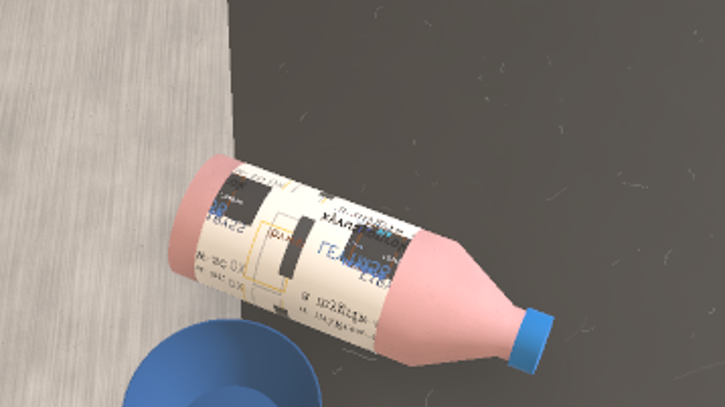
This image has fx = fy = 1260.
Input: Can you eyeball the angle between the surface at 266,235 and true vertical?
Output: 68 deg
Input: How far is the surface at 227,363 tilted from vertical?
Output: 30 deg
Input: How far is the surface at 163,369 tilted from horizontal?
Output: 70 deg
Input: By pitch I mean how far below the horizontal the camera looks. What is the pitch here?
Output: 60 deg
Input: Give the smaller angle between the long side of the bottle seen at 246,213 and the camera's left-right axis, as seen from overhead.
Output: 24 deg
